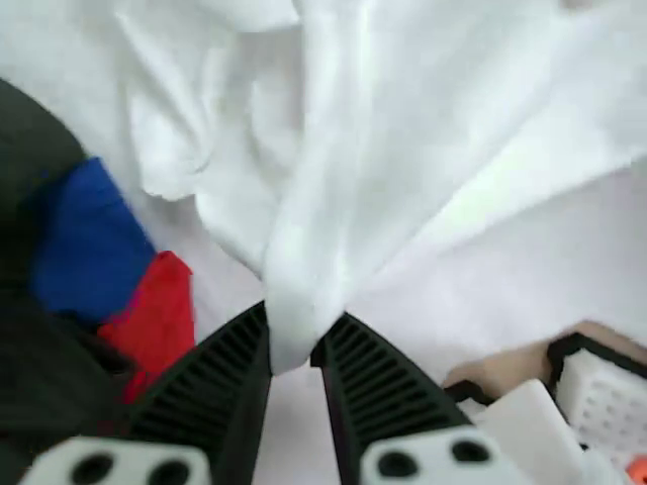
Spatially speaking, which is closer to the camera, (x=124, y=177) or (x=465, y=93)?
(x=465, y=93)

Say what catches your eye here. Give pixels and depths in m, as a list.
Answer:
- white shirt (384,152): 0.150 m

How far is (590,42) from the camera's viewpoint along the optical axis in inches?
5.93

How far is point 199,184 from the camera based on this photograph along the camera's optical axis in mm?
165

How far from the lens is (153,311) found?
0.560ft

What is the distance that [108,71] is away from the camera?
6.61 inches

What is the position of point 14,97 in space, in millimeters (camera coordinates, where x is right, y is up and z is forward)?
(-109, 51, 161)

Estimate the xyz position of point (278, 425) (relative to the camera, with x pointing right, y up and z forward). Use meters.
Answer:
(-0.022, -0.091, 0.226)

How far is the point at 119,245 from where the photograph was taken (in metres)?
0.18

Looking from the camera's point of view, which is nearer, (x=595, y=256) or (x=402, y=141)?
(x=402, y=141)

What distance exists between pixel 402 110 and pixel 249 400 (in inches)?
4.05

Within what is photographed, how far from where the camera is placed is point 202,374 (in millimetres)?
97

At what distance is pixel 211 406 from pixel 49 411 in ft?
0.35

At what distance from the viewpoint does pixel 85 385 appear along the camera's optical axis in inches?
6.39

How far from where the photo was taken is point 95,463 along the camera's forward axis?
0.233 feet

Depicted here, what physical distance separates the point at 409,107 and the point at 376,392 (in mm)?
96

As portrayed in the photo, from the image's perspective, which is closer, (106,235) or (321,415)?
(106,235)

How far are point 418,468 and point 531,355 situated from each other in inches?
6.46
